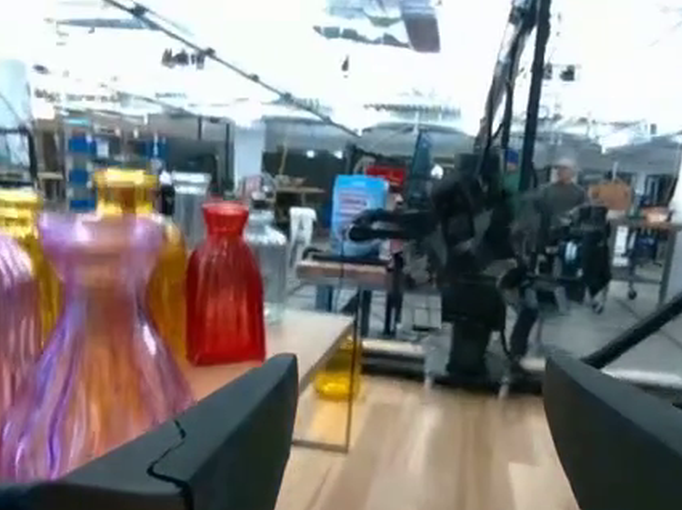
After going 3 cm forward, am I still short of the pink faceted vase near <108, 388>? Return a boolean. true
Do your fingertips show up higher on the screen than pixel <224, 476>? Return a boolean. True.
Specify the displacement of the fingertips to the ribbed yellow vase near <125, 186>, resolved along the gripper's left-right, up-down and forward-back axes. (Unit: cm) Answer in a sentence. From the current fingertip position, the ribbed yellow vase near <125, 186> is reached by moving 14.2 cm left, 1.4 cm up and 17.1 cm forward.
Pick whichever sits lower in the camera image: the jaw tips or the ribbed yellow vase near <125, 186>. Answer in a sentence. In the camera image, the jaw tips appear lower than the ribbed yellow vase near <125, 186>.
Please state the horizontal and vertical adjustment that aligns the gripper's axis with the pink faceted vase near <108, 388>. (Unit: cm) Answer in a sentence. You point straight at the pink faceted vase near <108, 388> after moving 9.4 cm left and 2.8 cm down.
